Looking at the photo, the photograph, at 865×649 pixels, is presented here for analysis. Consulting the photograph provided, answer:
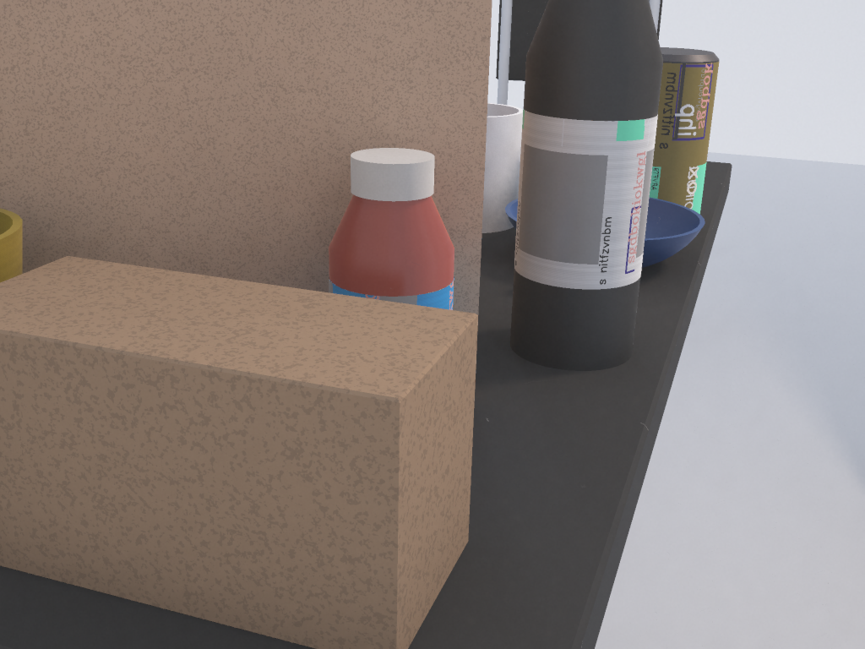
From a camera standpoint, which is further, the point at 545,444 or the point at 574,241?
the point at 574,241

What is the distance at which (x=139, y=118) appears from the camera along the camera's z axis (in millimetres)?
354

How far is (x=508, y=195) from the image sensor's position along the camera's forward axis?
0.670 m

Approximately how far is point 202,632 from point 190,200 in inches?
6.60

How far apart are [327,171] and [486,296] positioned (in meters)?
0.192

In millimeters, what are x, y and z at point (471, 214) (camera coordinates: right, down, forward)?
(16, -44, 385)

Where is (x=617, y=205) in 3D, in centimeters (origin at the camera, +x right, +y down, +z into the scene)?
(8.1, -5.2, 42.2)

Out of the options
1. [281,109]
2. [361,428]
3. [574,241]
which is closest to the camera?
[361,428]

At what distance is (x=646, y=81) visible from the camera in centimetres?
40.8

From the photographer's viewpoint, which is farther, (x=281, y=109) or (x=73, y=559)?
(x=281, y=109)

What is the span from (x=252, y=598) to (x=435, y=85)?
0.200 metres

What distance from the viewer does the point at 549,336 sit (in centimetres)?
44.6

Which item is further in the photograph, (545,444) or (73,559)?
(545,444)

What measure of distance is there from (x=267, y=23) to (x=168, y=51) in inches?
1.45

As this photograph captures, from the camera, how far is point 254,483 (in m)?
0.251

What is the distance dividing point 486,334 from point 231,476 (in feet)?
0.826

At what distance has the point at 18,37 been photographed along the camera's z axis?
0.339 metres

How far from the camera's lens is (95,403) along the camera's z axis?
260 millimetres

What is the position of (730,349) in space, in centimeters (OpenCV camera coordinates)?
(72.6, 6.1, 235.0)

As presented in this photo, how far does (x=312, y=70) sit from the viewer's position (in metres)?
0.357

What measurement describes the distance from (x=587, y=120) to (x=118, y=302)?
21.5cm

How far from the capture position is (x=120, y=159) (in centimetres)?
35.8

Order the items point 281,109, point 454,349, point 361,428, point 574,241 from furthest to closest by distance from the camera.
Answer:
point 574,241 → point 281,109 → point 454,349 → point 361,428
